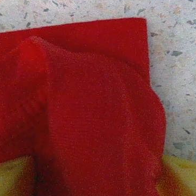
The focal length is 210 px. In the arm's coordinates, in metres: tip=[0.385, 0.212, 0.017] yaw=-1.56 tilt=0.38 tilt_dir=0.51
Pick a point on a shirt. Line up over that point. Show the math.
Shirt: at (81, 91)
Going straight down, the gripper lands at: (95, 166)
Error right in the picture ≈ -0.002 m
Error up in the picture ≈ 0.035 m
Picture right, in the arm's axes = (cos(yaw), sin(yaw)) = (cos(-1.56), sin(-1.56)) = (0.011, -1.000)
Picture up, in the arm's axes = (-sin(yaw), cos(yaw)) = (1.000, 0.011)
Move = error right × picture right + error up × picture up = -0.002 × (0.011, -1.000) + 0.035 × (1.000, 0.011) = (0.035, 0.002) m
New position = tip + move = (0.385, 0.212) + (0.035, 0.002) = (0.420, 0.214) m
Distance to move = √(0.035² + 0.002²) = 0.035 m
Already lined up (within 0.02 m)? 0.035 ≥ 0.02, so no
